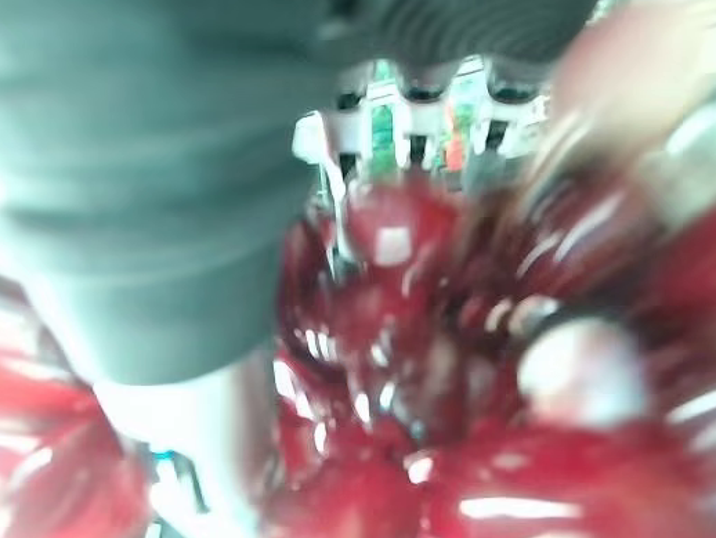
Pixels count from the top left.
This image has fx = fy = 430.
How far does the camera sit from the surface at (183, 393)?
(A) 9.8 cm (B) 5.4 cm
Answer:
A
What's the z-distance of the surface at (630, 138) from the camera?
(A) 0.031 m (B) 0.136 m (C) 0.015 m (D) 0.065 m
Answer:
B
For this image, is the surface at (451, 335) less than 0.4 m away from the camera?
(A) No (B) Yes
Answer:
B
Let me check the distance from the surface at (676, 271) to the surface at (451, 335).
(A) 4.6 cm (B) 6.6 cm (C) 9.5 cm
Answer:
B
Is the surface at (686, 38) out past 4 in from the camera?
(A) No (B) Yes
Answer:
B
